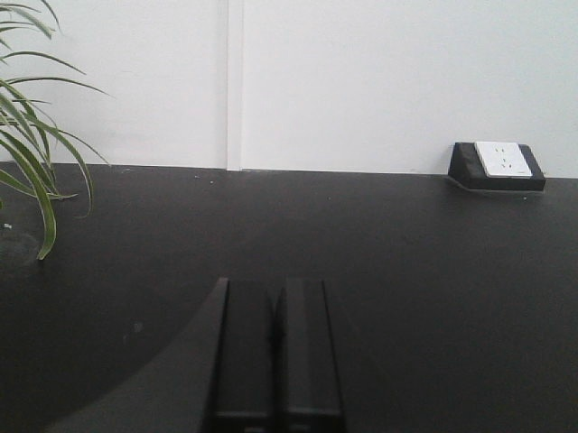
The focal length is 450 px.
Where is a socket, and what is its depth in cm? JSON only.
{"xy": [502, 160], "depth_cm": 83.9}
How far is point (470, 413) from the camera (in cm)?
32.0
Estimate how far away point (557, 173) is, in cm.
92.1
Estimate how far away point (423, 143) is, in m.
0.876
